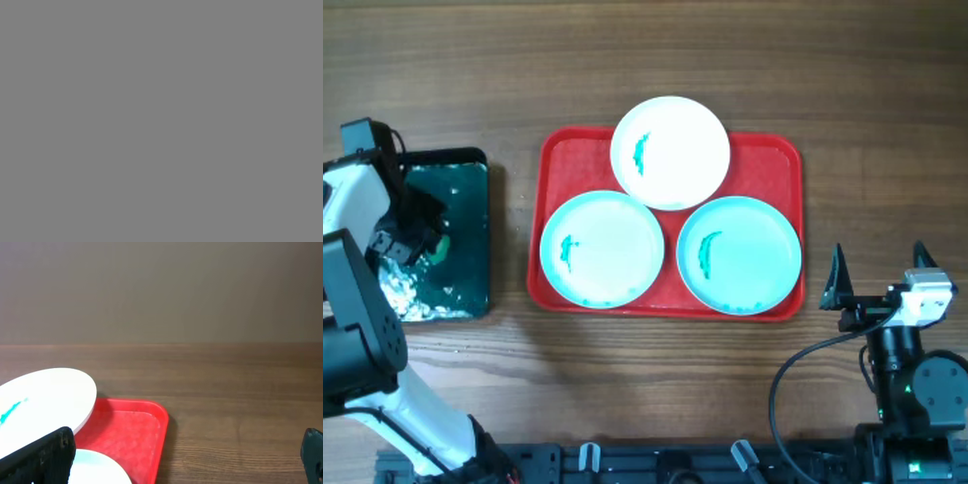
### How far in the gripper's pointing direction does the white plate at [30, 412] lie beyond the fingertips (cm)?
23.1

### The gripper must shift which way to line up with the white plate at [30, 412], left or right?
left

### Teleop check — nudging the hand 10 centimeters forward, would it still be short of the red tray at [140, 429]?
yes

